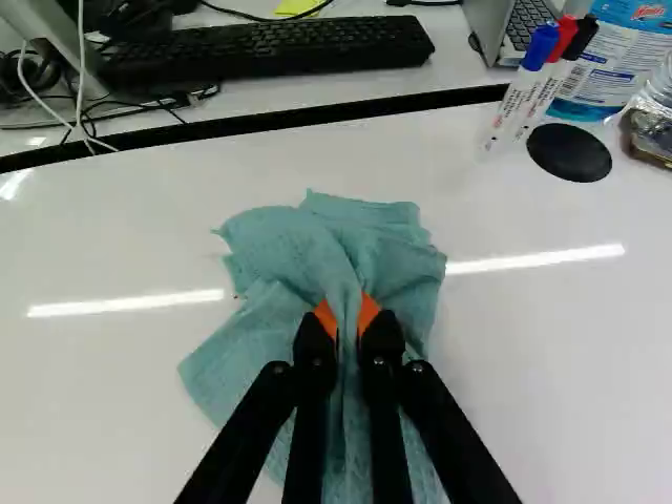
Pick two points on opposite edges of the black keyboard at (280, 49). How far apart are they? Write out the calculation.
Physical size ≈ 42.9 cm
Endpoints: (103, 68), (426, 34)
Size in the image = √((426 − 103)² + (68 − 34)²) = 325 px
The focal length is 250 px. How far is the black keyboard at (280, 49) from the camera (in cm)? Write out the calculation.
Depth = focal length × physical size ÷ size in the image = 250 × 42.9 ÷ 325 = 33.0 cm
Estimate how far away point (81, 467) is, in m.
0.168
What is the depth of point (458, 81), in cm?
32.7
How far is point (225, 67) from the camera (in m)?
0.322
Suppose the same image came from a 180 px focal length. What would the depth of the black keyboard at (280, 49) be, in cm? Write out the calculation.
Depth = focal length × physical size ÷ size in the image = 180 × 42.9 ÷ 325 = 23.8 cm
